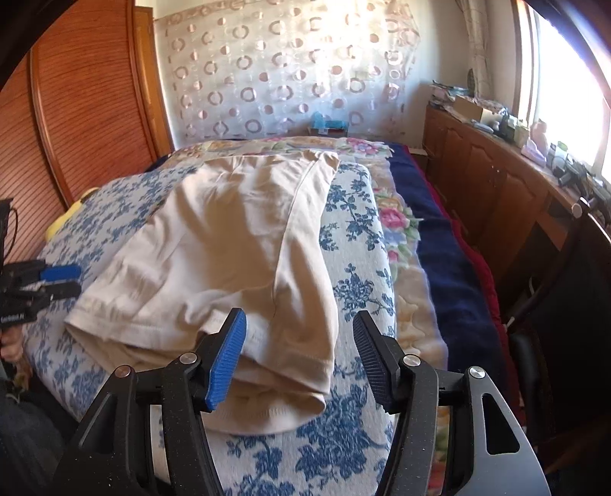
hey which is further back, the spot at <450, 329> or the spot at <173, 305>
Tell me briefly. Looks like the spot at <450, 329>.
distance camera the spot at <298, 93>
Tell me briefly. Roughly 1.68 m from the viewpoint.
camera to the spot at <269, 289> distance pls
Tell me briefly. The depth is 0.17 m.
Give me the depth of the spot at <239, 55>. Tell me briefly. It's 1.43 m away.
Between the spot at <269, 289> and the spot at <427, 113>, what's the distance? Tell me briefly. Roughly 2.21 m in a straight line.
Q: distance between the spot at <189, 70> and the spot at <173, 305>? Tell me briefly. About 2.36 m.
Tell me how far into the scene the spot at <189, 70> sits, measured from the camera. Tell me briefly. The depth is 1.50 m.
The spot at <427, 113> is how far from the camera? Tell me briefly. 1.58 m from the camera.
